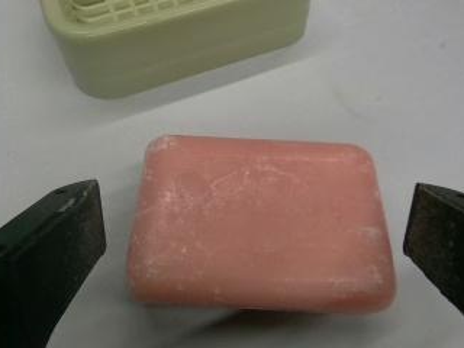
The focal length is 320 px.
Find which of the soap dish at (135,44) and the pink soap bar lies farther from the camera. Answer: That would be the soap dish.
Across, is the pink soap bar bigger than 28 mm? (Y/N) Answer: Y.
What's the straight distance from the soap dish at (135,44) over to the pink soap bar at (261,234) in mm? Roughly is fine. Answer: Estimated: 91 mm.
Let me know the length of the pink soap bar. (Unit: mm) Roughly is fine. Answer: I'd put the pink soap bar at 74 mm.
